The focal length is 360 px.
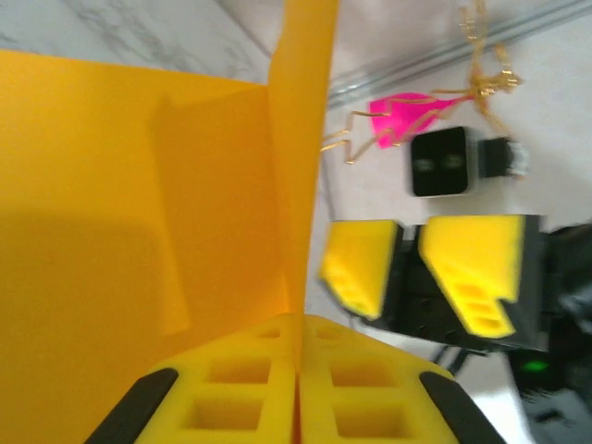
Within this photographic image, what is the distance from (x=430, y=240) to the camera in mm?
135

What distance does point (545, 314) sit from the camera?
171 millimetres

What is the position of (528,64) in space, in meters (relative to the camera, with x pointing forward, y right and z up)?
(0.674, 0.440, 0.294)

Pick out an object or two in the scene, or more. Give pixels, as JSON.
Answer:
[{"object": "paper", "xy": [138, 203]}]

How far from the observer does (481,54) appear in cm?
71.4

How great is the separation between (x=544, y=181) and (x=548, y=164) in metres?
0.033

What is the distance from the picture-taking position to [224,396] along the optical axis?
0.187 feet

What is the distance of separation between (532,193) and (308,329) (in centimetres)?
71.0

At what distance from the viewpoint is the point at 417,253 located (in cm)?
22.3

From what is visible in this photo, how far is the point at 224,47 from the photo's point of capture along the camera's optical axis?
19.34 inches

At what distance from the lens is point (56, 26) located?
0.262m

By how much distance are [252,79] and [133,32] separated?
0.237 meters

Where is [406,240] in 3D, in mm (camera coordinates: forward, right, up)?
(221, 68, -12)

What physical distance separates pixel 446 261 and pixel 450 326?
77mm

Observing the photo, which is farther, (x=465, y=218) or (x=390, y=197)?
(x=390, y=197)

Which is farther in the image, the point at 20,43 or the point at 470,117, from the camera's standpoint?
the point at 470,117

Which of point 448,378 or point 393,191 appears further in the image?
point 393,191

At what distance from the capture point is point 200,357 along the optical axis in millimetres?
68
